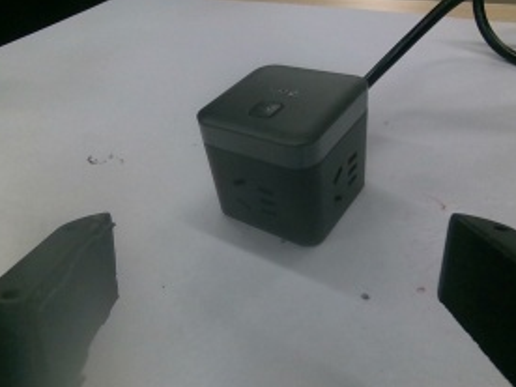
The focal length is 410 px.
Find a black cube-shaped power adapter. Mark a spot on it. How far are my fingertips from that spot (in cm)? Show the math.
Where the fingertips would meet: at (272, 230), depth ~ 11.2 cm
Black cube-shaped power adapter: at (283, 126), depth ~ 15.8 cm
Ahead = object depth - fingertip depth = 15.8 - 11.2 = 4.6 cm
Right of the fingertips ~ 0.8 cm
Down from the fingertips ~ -3.8 cm
Total distance = sqrt(ahead**2 + right**2 + down**2) = sqrt(4.6**2 + 0.8**2 + (-3.8)**2) = 6.0 cm
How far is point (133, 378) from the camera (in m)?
0.153
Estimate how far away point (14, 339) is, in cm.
6.4
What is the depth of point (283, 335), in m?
0.156
